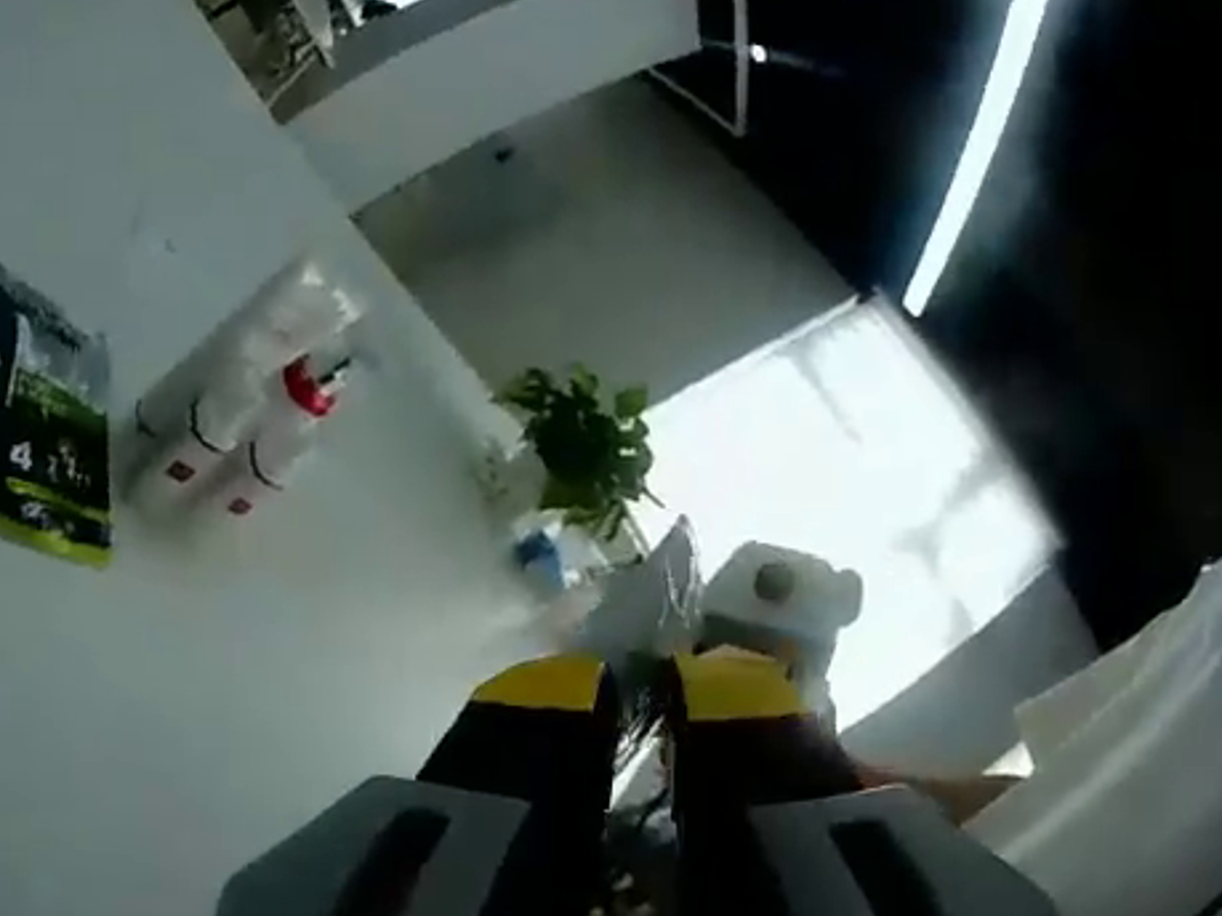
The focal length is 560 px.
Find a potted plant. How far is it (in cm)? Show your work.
Location: (584, 435)
Endpoints: (570, 373), (583, 527)
Apparent size = √((583 - 570)² + (527 - 373)²) = 155 px
Physical size ≈ 32.3 cm
Depth = focal length · physical size / apparent size = 560 · 32.3 / 155 = 116.7 cm
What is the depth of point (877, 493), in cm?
247.5
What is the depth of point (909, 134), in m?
2.318
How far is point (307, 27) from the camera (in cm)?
146.8
